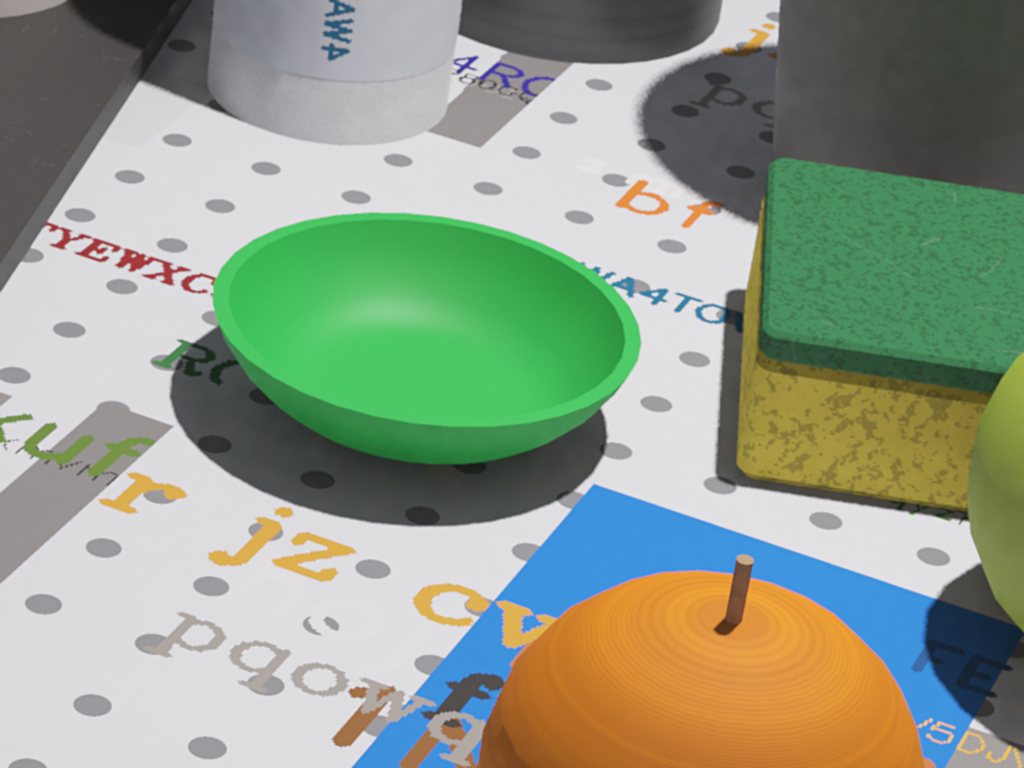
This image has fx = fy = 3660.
**Please tell me whether the point at (210,160) or the point at (763,717) is farther from the camera.**
The more distant is the point at (210,160).

**How far is the point at (387,69) from where the picture was taken in inches?**
The depth is 30.0 inches.

**From this vantage point, how far off is the bowl at (424,334) in inches?**
The camera is 27.4 inches from the bowl at (424,334).

**60 inches — is the point at (988,66) closer than that to the camera? Return a boolean.**
True

**depth from camera for the point at (514,297)
Give it in inches.**
I'd estimate 27.5 inches.

**Please report the distance between the lens and the point at (874,148). Give it in inches.**
The point at (874,148) sits about 29.3 inches away.

